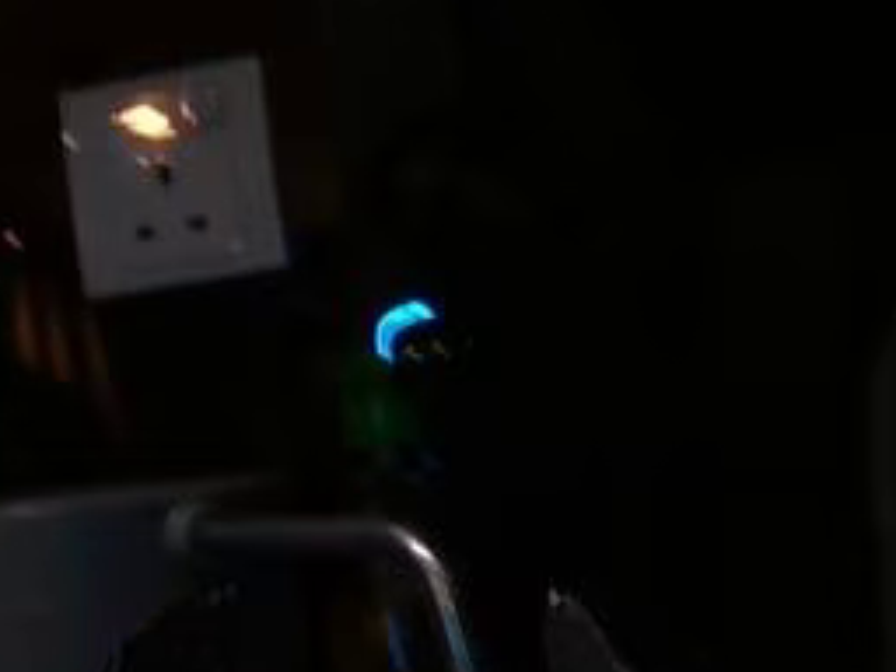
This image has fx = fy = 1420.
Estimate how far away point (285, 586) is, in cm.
42.0
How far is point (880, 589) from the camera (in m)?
0.432
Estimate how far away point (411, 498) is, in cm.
47.3
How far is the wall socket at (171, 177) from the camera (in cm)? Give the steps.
True size ≈ 8.1 cm
Edges: (156, 76), (187, 283)
Size in the image = √((187 − 156)² + (283 − 76)²) = 209 px
Depth = focal length × true size / size in the image = 1420 × 8.1 / 209 = 55.0 cm
